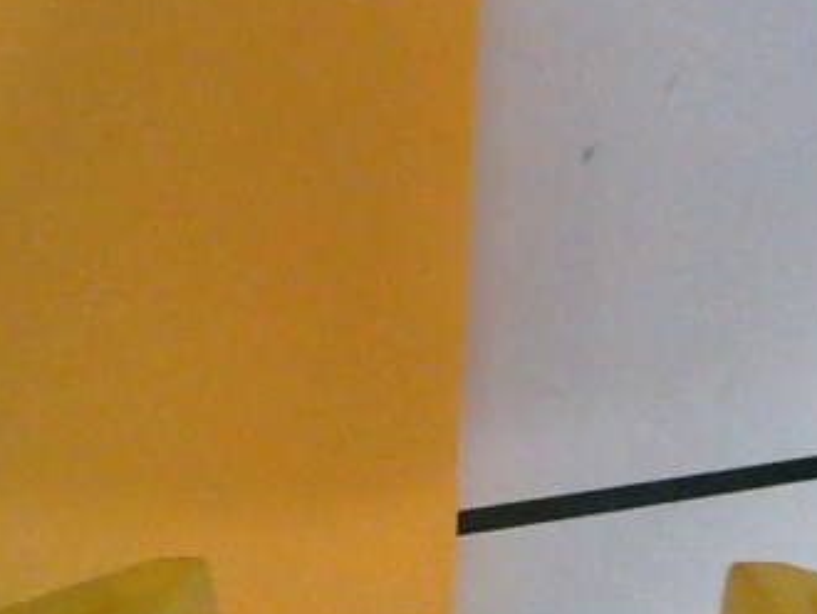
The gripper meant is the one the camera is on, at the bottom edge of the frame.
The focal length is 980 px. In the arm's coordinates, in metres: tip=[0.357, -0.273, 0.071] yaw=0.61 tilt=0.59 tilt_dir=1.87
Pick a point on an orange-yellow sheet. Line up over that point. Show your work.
Orange-yellow sheet: at (134, 256)
Going straight down, the gripper lands at: (384, 505)
Error right in the image: about -0.039 m
Error up in the image: about 0.039 m
Image right, in the arm's axes = (cos(yaw), sin(yaw)) = (cos(0.61), sin(0.61)) = (0.820, 0.573)
Image up, in the arm's axes = (-sin(yaw), cos(yaw)) = (-0.573, 0.820)
Move = error right * image right + error up * image up = -0.039 * (0.820, 0.573) + 0.039 * (-0.573, 0.820) = (-0.054, 0.010) m
Target = tip + move = (0.357, -0.273) + (-0.054, 0.010) = (0.303, -0.263) m
Distance to move = sqrt((-0.054)^2 + 0.010^2) = 0.055 m
Lined up before moving (within 0.02 m)? 0.055 >= 0.02, so no
